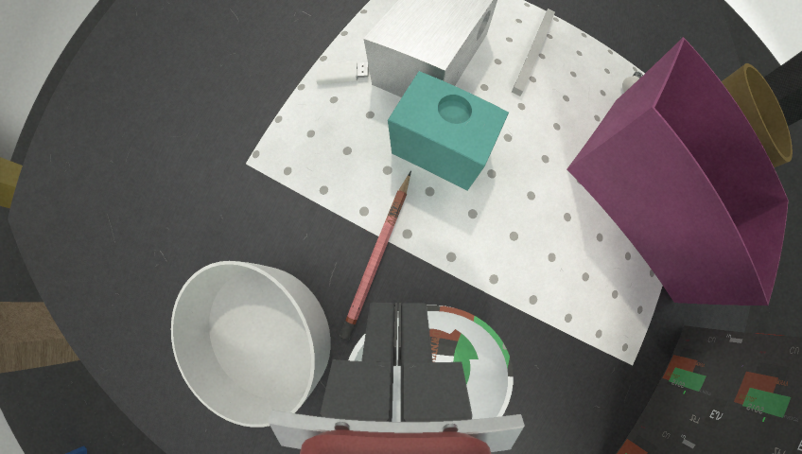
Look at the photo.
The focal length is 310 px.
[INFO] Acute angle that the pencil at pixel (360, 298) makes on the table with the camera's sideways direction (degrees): 69
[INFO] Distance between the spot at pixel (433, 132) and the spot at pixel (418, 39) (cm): 7
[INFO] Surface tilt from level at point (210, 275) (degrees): 89
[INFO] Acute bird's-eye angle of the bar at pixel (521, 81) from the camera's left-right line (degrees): 62
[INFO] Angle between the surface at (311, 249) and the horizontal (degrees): 0
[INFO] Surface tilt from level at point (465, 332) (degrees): 55
